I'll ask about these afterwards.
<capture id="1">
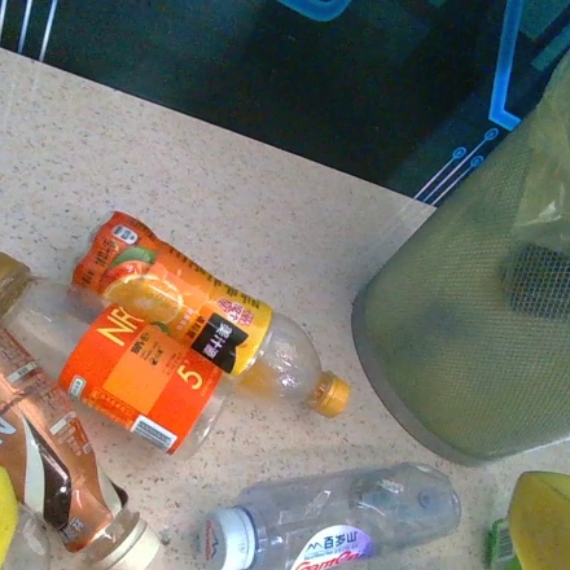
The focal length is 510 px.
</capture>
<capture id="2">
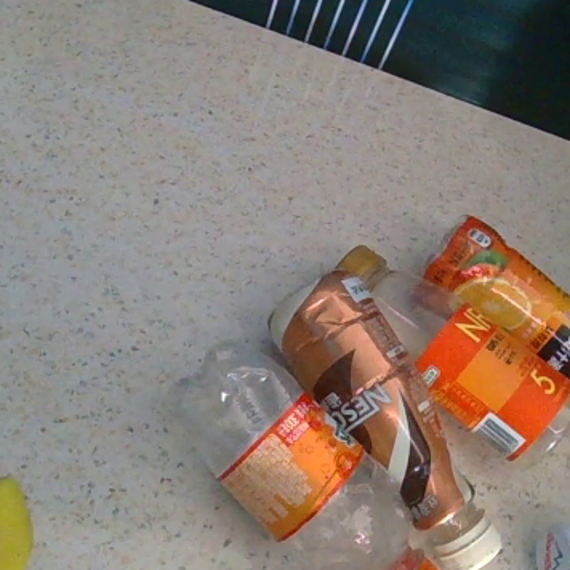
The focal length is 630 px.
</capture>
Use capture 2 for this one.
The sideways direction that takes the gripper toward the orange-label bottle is right.
